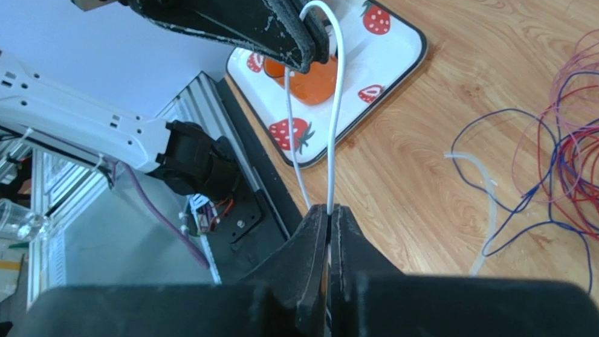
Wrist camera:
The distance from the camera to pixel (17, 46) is 683 mm.
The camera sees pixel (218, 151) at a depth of 629 mm.
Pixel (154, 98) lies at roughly 847 mm from the camera.
